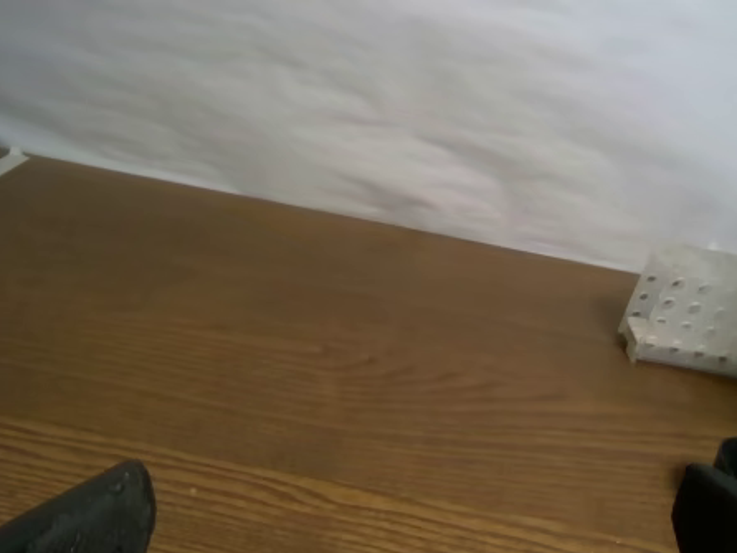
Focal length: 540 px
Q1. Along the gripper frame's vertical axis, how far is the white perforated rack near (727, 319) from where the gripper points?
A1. down by 144 mm

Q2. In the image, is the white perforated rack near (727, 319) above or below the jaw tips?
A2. above

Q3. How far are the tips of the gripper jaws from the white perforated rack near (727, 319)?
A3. ~448 mm

